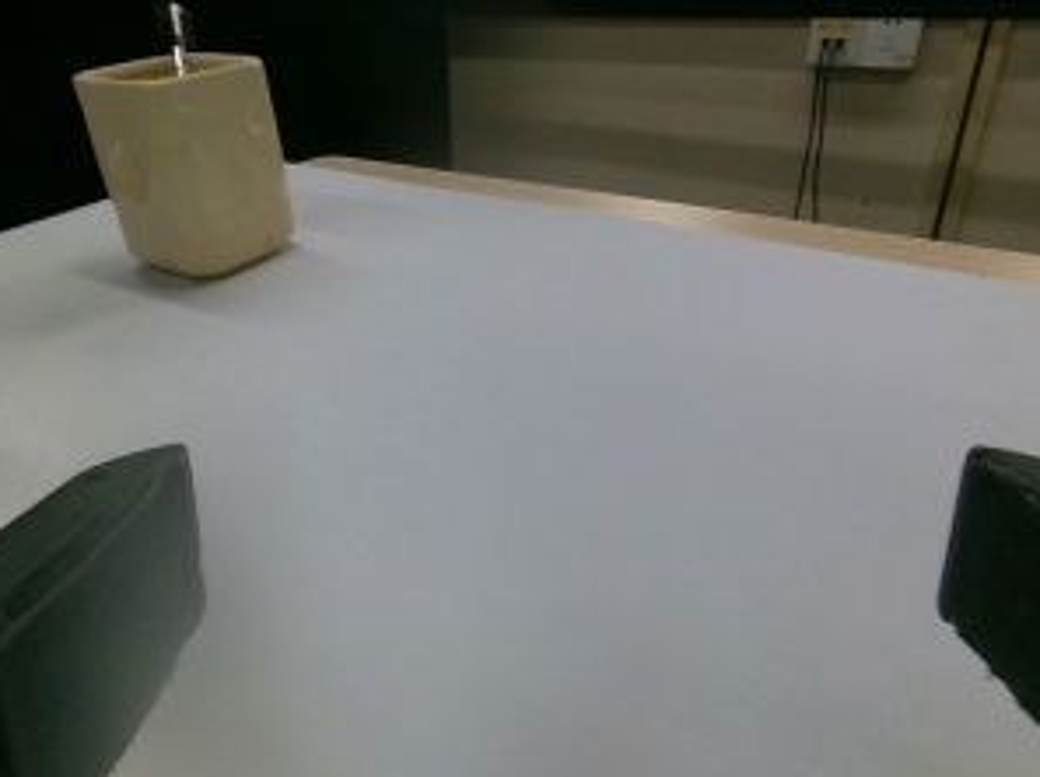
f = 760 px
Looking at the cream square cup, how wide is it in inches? 3.8 in
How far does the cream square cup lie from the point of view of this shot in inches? 15.4 in
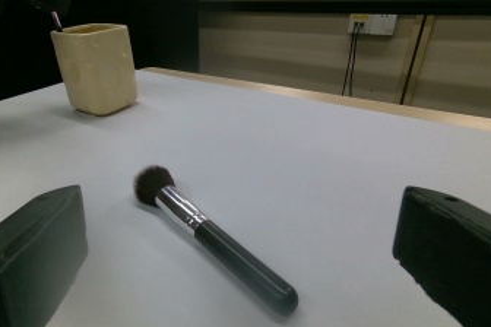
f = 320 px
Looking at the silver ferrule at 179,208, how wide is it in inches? 0.7 in
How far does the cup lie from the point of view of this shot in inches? 15.4 in
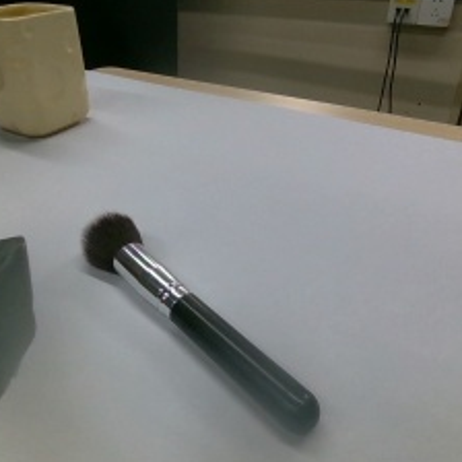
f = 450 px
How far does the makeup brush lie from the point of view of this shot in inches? 9.6 in
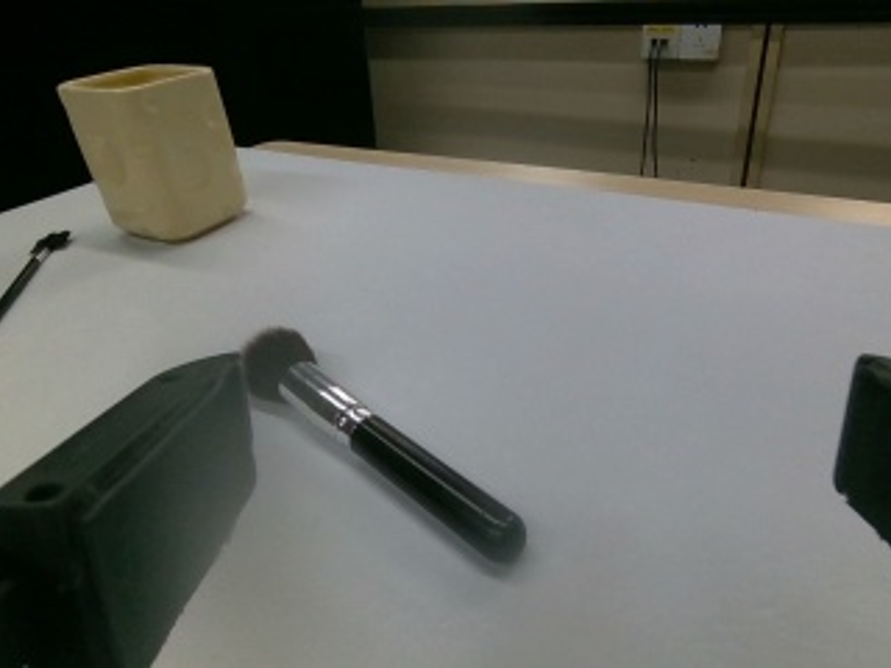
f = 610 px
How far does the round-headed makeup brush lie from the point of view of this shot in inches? 10.2 in
